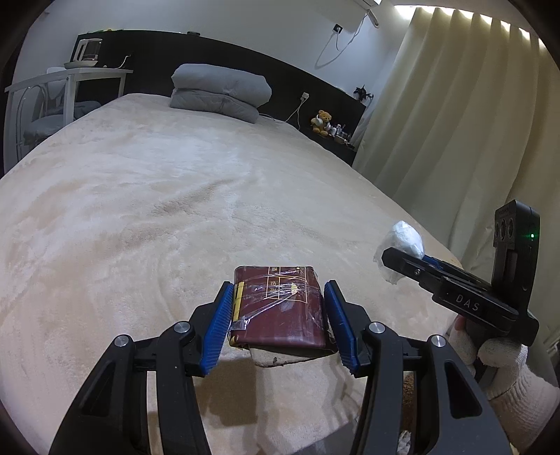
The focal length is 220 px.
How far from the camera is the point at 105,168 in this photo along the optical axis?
0.31 m

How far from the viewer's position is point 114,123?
534 mm

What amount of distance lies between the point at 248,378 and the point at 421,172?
1.74 meters

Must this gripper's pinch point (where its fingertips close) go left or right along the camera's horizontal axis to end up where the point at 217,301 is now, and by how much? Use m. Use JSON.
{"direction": "left", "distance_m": 0.030}

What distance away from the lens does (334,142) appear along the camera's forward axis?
2.01m

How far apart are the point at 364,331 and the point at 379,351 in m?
0.01

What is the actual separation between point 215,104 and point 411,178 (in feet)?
5.09

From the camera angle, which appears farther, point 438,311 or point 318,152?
point 318,152

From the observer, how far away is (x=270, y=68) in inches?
59.35

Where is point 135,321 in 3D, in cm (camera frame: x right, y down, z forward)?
(-13.2, 7.9, 15.2)

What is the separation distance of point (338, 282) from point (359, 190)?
61.3 cm

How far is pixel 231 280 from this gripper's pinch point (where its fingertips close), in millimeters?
132

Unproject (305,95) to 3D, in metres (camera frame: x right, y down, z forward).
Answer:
(0.232, -1.335, 1.768)

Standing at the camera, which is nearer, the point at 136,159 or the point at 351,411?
the point at 351,411

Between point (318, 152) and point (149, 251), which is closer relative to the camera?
point (149, 251)

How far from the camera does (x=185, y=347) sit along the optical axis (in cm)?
6.8

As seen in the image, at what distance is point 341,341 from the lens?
8.2 centimetres

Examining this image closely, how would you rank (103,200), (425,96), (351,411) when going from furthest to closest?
1. (425,96)
2. (103,200)
3. (351,411)

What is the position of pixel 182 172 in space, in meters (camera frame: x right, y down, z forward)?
(-0.200, -0.124, 0.394)

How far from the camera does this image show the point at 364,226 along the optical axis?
0.53 m

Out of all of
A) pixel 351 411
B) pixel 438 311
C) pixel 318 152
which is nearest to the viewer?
pixel 351 411

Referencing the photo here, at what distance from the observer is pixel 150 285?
190 millimetres

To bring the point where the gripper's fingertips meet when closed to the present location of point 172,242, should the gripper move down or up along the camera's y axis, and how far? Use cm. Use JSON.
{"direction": "up", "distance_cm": 2.4}

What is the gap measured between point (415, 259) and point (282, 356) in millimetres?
145

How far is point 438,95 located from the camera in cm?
118.2

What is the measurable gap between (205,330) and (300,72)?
2.20 m

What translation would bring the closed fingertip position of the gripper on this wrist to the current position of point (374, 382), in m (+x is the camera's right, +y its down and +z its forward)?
(0.029, 0.011, -0.080)
